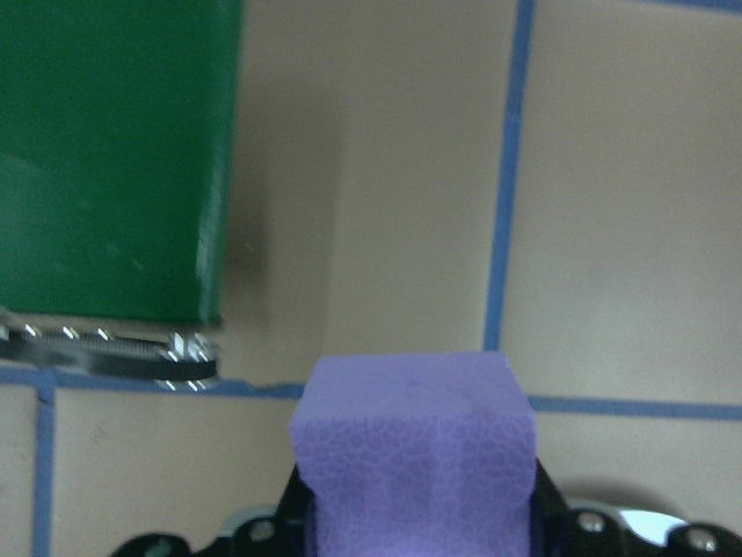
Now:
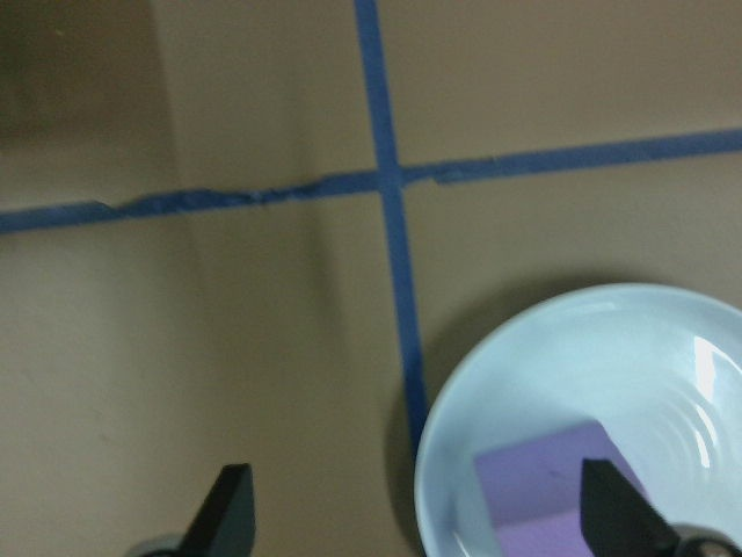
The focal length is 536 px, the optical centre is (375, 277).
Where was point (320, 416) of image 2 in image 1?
hidden
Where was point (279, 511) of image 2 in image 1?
out of view
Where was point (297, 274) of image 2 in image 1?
hidden
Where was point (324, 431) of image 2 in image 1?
hidden
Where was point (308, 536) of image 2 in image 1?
out of view
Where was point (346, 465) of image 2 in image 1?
out of view
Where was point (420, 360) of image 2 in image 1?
hidden
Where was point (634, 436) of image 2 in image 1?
out of view
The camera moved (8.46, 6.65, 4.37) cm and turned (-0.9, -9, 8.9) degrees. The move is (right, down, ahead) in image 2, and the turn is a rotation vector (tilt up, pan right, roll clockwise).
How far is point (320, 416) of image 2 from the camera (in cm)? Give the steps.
Same point in image 1: hidden, so can't triangulate
Estimated depth: about 27.0 cm
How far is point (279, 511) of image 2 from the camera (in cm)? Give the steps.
Same point in image 1: out of view, so can't triangulate
Estimated depth: about 27.8 cm
